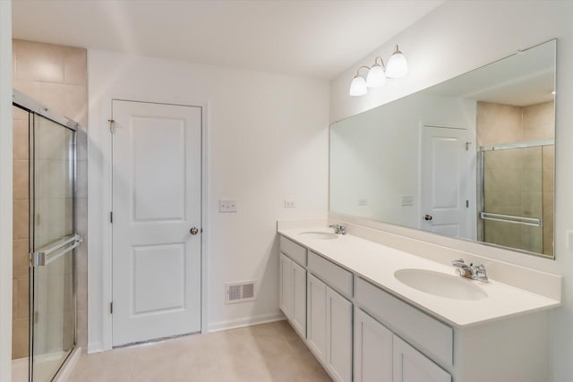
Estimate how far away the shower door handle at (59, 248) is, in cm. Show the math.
Edges: (30, 263), (82, 237)
Real size ~ 37.9 cm
Apparent size = sqrt((82 - 30)**2 + (263 - 237)**2) = 58 px
Focal length ~ 290 px
Distance = focal length * real size / apparent size = 290 * 37.9 / 58 = 189.5 cm
